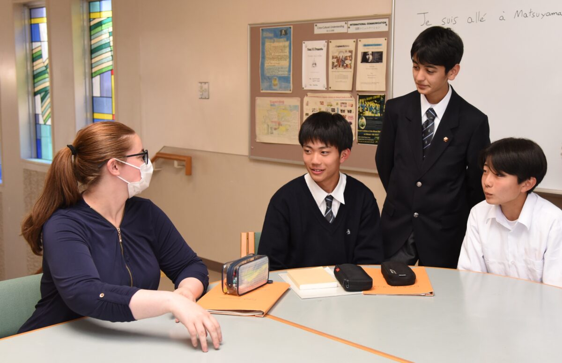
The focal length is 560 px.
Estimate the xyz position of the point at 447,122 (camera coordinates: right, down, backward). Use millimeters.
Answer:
(699, -247, -2332)

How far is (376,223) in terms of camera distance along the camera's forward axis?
221 centimetres

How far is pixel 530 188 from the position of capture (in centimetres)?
208

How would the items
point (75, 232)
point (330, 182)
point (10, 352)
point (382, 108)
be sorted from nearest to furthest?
point (10, 352), point (75, 232), point (330, 182), point (382, 108)

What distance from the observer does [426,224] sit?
2379 millimetres

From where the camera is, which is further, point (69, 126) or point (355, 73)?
point (69, 126)

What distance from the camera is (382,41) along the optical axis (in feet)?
11.2

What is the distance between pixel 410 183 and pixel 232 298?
1.12 metres

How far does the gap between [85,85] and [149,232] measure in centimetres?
433

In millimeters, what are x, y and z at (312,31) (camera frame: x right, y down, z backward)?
(212, -1010, -3740)

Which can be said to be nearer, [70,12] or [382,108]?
[382,108]

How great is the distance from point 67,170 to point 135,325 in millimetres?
515

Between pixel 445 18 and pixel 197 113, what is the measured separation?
2.19 metres

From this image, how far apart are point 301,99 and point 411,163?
1.62 meters

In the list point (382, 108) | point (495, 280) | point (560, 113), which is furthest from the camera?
point (382, 108)

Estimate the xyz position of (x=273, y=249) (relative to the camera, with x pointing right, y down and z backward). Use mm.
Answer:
(-27, 256, -2082)

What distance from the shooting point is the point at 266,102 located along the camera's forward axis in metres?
4.07

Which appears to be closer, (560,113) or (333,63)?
(560,113)

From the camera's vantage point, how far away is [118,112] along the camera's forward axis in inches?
200

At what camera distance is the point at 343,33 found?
3596 millimetres

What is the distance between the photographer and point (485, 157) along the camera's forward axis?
2152mm

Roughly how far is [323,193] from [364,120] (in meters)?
1.54

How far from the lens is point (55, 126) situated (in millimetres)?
5723
